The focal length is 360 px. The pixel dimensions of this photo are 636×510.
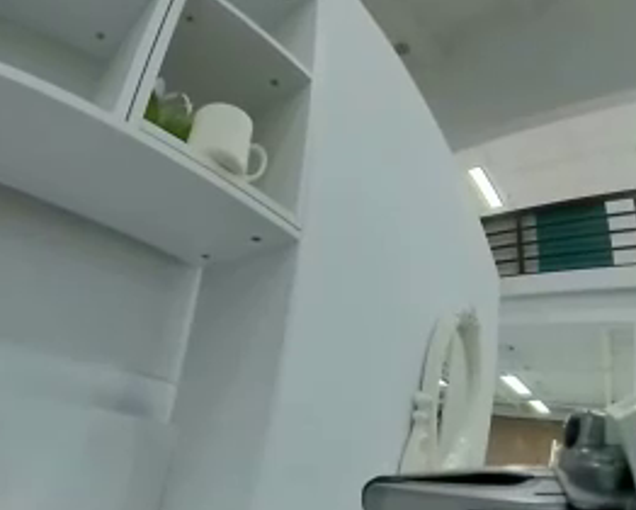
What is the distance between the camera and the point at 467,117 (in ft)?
16.730

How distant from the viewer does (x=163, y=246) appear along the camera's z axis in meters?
0.624

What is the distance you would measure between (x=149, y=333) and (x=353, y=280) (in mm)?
602

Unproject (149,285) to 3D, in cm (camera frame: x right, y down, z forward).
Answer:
(-29.1, 4.3, 60.8)

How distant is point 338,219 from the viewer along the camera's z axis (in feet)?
3.422

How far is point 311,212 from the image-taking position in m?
0.590

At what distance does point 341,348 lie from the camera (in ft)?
3.131

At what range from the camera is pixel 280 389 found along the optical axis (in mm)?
466

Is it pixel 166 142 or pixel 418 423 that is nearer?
pixel 166 142

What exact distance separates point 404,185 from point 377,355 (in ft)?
2.100

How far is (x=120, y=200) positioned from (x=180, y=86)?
0.316 metres

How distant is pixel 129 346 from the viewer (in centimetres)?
55.2

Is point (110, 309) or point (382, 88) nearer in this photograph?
point (110, 309)

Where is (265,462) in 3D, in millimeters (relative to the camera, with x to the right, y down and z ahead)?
(-53, 262, 423)

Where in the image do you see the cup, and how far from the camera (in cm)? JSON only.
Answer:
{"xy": [226, 142], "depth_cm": 47.3}

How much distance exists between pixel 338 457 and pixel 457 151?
487.3 centimetres

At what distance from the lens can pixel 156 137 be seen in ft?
1.304

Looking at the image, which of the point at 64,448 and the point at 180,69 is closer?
the point at 64,448
